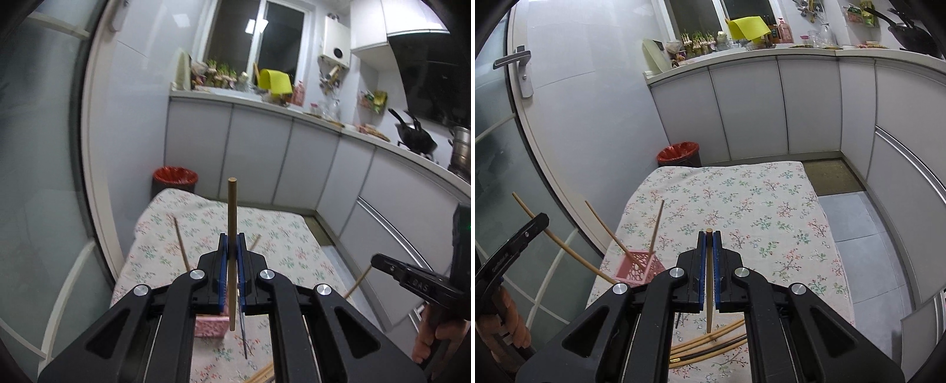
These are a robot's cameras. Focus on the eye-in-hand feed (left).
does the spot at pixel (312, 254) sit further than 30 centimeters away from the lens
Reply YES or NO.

YES

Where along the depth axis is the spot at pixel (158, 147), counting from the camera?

96.1 centimeters

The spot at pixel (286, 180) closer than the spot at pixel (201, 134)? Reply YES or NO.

NO

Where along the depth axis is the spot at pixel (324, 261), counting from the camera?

51.6 centimeters

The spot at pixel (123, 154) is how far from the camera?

55.9 centimeters

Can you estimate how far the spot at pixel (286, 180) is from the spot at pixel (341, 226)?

51.1 centimeters

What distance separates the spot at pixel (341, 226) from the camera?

102.4 centimeters

